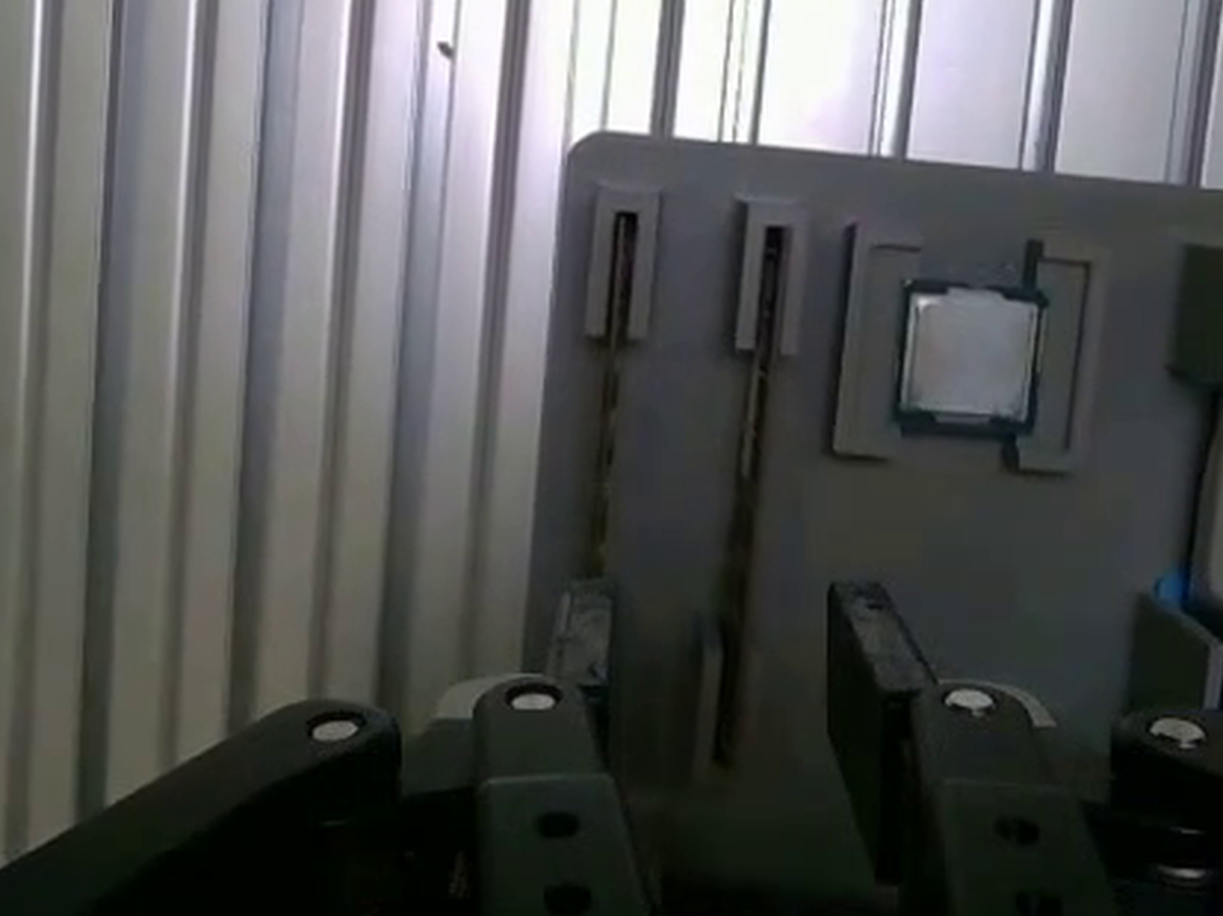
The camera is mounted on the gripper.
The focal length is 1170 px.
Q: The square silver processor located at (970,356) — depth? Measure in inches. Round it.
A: 11 in
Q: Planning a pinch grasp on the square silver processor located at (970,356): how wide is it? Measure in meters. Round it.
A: 0.03 m
